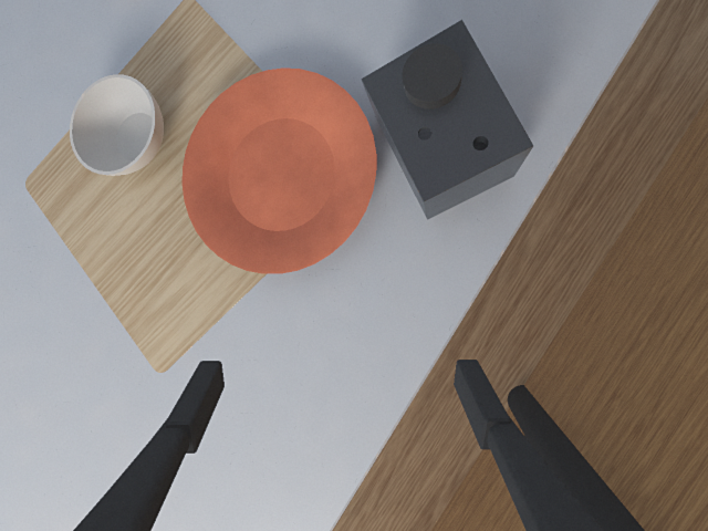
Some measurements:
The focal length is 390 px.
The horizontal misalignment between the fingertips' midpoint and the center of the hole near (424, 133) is 13.0 cm.
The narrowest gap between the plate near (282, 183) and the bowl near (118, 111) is 2.7 cm.
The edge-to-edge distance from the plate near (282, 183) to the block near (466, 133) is 0.8 cm.
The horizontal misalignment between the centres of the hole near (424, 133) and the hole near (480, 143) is 3.7 cm.
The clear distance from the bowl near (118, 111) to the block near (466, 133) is 19.8 cm.
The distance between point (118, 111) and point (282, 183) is 19.5 cm.
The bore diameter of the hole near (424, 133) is 0.9 cm.
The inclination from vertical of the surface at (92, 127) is 29 deg.
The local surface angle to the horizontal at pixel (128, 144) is 0 deg.
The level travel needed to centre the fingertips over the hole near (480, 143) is 13.0 cm.
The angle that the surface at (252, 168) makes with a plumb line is 90 deg.
